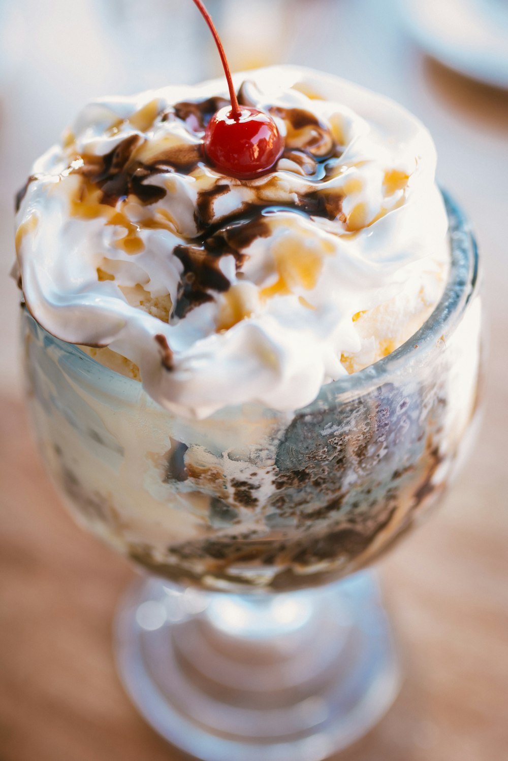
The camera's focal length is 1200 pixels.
**Question:** Hey, how wide's the swirl of cream?
**Answer:** approx. 4 in

